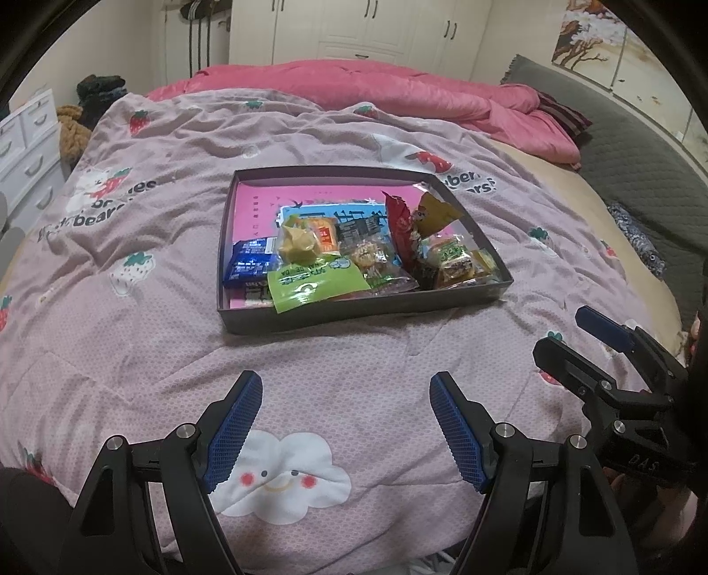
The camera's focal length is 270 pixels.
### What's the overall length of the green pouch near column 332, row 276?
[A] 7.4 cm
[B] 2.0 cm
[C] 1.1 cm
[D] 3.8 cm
A

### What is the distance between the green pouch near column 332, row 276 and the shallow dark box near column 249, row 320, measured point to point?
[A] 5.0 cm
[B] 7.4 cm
B

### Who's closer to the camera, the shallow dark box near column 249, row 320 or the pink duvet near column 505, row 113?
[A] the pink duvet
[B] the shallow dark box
B

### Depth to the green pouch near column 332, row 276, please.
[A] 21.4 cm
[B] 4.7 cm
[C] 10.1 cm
A

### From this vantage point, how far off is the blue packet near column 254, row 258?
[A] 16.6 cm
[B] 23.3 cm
B

